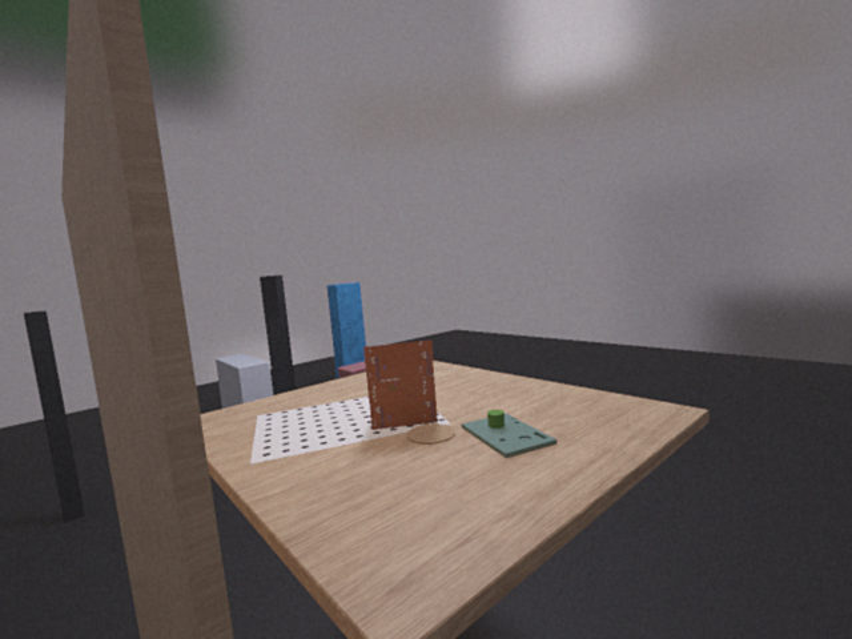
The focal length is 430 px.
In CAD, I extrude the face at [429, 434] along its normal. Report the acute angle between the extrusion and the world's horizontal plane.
90°

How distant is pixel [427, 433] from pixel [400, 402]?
9.8 centimetres

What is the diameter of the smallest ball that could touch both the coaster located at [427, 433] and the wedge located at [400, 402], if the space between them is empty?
1.3 centimetres

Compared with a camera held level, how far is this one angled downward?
7°

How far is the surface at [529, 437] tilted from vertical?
89°

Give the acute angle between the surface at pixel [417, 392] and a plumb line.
0°

